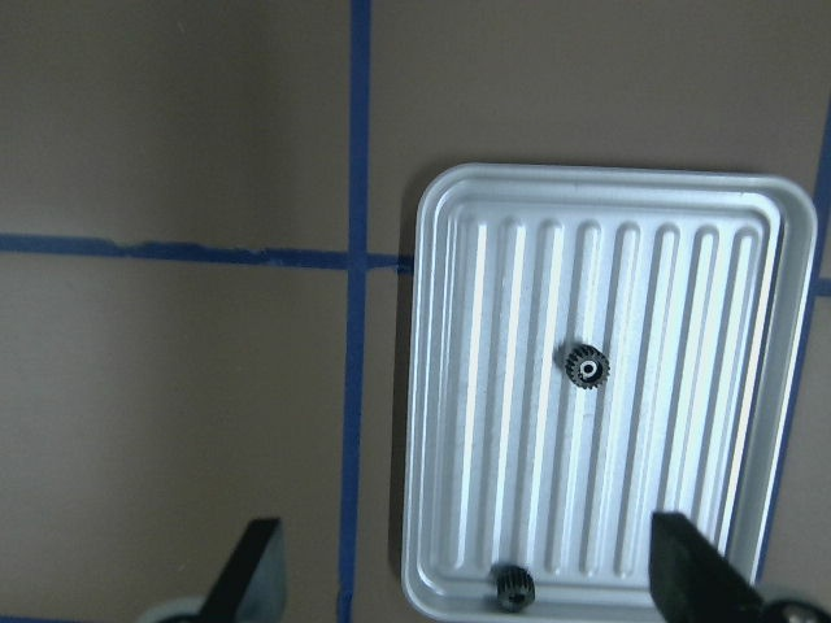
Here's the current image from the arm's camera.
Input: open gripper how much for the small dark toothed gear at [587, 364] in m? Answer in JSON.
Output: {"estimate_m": 0.023}
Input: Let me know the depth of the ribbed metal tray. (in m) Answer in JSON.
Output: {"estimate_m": 0.315}
